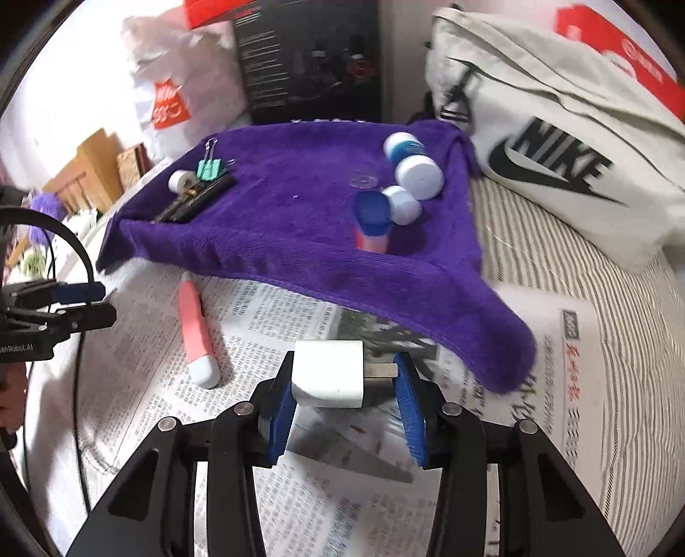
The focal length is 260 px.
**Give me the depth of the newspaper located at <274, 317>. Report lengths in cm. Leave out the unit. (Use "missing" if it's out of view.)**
15.1

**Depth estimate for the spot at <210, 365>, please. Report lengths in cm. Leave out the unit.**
12.4

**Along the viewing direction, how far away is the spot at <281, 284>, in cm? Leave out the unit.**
15.5

